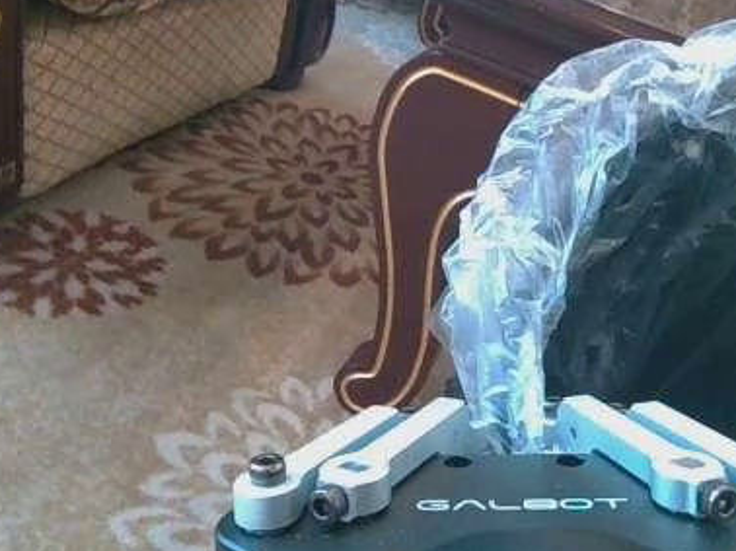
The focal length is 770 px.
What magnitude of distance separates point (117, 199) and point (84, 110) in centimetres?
15.4

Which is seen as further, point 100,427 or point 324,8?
point 324,8

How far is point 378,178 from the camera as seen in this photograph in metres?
0.731

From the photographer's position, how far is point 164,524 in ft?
2.384

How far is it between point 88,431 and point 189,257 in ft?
1.022

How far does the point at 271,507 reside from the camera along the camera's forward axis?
0.469 ft

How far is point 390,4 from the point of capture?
7.278 feet

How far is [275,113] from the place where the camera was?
4.773 ft

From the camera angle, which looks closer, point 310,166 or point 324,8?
point 310,166

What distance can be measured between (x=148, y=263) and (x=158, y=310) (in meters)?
0.093

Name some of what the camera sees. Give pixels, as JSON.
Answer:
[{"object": "folded clear liner", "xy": [610, 154]}]

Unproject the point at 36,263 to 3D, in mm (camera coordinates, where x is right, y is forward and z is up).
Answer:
(-395, 969, 16)

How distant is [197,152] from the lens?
1.273 meters

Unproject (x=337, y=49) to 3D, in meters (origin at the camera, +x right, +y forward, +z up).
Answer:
(-0.071, 1.802, 0.537)

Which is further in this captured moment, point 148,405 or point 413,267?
point 148,405

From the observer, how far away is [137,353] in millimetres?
888

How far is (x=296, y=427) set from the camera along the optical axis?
2.785ft

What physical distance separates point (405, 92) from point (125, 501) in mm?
448
